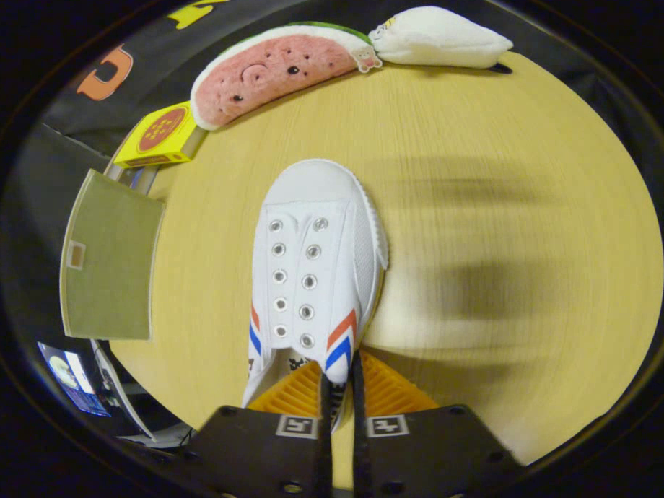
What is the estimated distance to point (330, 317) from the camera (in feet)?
0.396

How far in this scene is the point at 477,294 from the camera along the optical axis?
0.129m

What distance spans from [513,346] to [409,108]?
0.874 ft

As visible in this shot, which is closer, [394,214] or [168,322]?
[394,214]

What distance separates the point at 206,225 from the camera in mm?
253

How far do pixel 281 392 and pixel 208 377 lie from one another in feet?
0.610

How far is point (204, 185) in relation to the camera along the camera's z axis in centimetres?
28.4

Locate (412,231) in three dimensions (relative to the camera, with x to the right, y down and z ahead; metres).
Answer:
(0.057, -0.015, 0.159)

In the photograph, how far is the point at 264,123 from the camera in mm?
272

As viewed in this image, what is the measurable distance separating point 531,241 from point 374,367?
5.78 inches

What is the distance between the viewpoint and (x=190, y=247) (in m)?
0.256

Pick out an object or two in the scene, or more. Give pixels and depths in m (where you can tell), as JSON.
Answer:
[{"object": "small yellow box", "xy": [159, 136]}, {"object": "wooden table", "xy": [530, 206], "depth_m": 0.127}, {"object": "white plush", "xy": [439, 37]}, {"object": "translucent greenish storage box panel", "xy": [110, 268]}, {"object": "white canvas shoe", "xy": [315, 278], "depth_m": 0.130}, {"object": "watermelon-slice plush", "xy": [272, 69]}]

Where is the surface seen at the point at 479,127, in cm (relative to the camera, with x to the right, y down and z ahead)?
(13.9, -13.8, 16.0)

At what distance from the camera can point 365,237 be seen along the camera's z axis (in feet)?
0.441

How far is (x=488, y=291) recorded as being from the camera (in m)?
0.126

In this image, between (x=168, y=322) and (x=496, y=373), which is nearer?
(x=496, y=373)

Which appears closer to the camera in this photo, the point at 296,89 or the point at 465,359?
the point at 465,359
